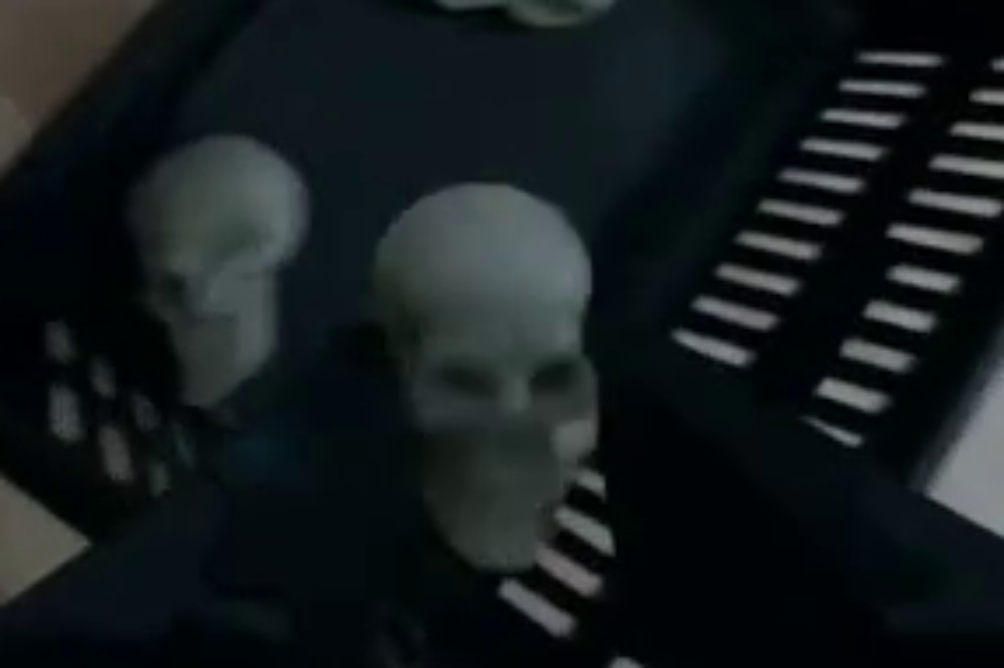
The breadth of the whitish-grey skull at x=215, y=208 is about 0.020 m.
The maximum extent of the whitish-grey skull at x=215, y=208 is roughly 0.032 m.
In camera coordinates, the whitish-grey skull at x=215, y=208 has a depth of 0.151 m.
